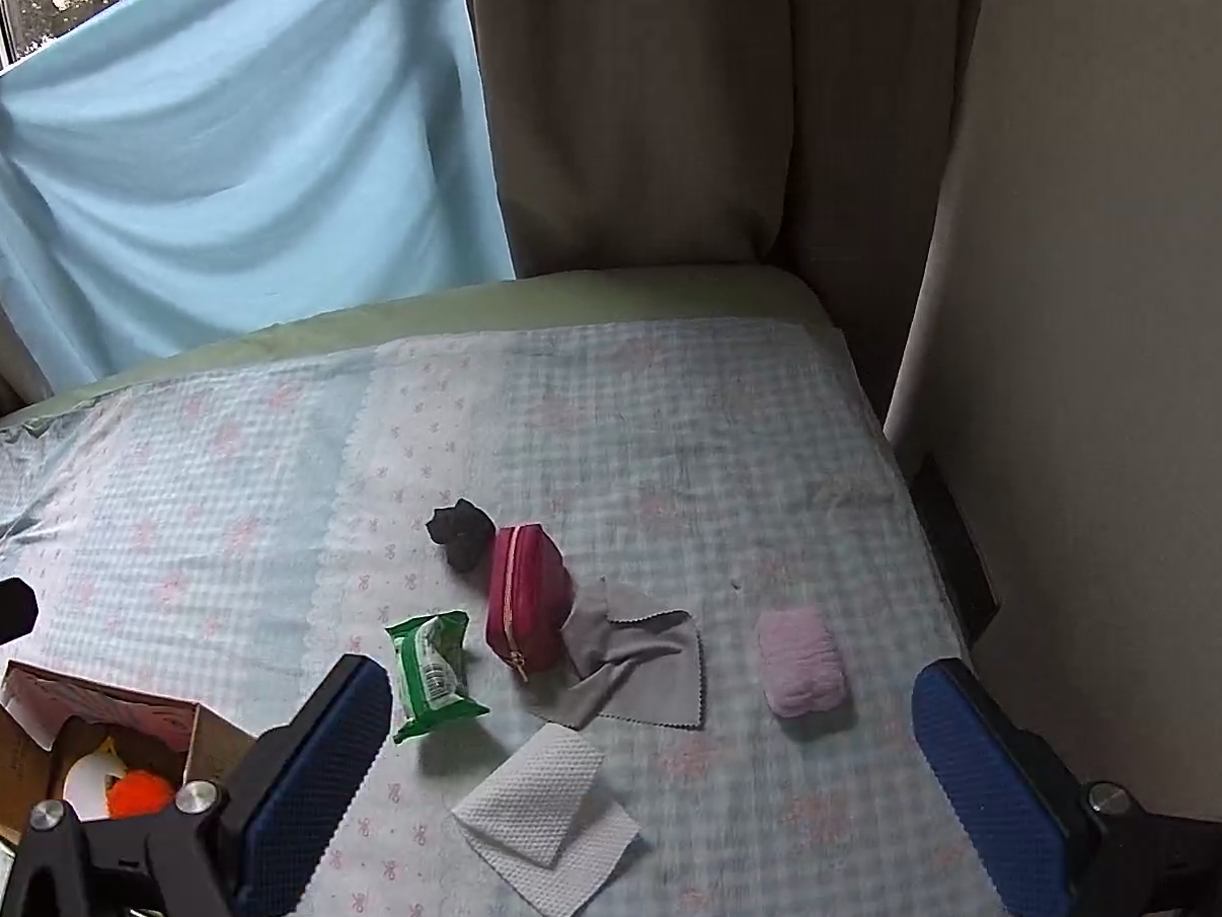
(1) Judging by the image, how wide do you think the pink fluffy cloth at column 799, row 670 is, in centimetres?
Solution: 5.4 centimetres
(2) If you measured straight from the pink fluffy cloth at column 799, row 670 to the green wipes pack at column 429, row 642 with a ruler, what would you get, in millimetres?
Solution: Looks like 260 millimetres.
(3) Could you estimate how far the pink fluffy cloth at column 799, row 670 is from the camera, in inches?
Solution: The camera is 15.6 inches from the pink fluffy cloth at column 799, row 670.
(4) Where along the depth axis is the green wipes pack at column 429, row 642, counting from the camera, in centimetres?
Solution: Estimated at 41.9 centimetres.
